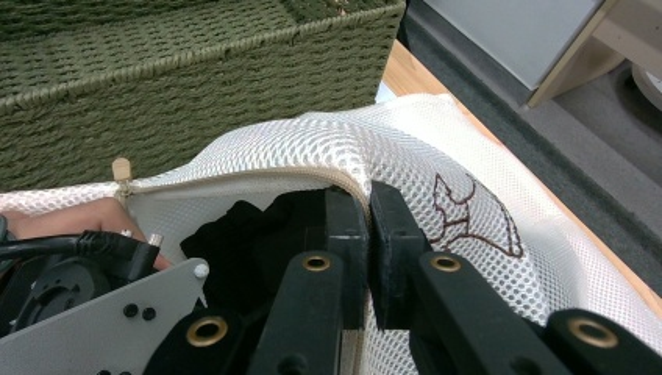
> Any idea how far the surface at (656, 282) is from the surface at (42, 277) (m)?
1.366
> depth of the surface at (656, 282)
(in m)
0.970
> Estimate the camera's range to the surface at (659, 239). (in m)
1.042
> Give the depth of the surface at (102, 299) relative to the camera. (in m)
0.114
